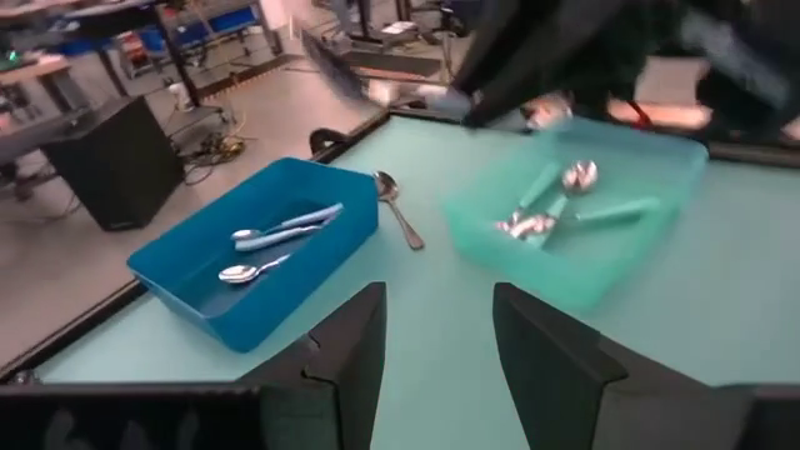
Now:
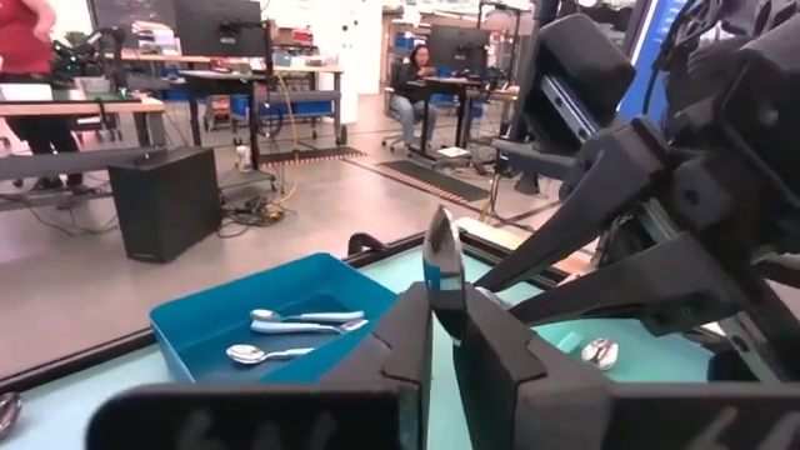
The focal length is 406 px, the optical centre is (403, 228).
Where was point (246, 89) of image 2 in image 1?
[151, 17]
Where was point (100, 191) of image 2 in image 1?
[44, 175]
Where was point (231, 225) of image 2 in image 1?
[196, 170]
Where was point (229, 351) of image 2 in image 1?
[221, 276]
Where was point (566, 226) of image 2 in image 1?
moved
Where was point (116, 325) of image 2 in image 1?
hidden
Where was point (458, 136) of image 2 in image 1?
[398, 9]
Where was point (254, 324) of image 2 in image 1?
[237, 245]
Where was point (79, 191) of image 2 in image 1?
[21, 181]
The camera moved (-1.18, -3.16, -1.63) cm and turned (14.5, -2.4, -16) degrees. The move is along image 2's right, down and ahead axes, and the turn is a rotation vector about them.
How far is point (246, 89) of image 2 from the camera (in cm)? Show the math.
Match in image 1: (151, 17)
Lens distortion: small
Corrected for the turn = (151, 17) rotated by (-14.5, 2.4, 16) degrees = (244, 87)
Parallax in x = 244 - 246 = -2 px, too small to triangulate
Depth by eye ≈ 341.9 cm
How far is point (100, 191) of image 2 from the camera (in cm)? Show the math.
Match in image 1: (44, 175)
Lens distortion: small
Corrected for the turn = (44, 175) rotated by (-14.5, 2.4, 16) degrees = (96, 188)
Parallax in x = 96 - 100 = -4 px, too small to triangulate
Depth by eye ≈ 283.6 cm
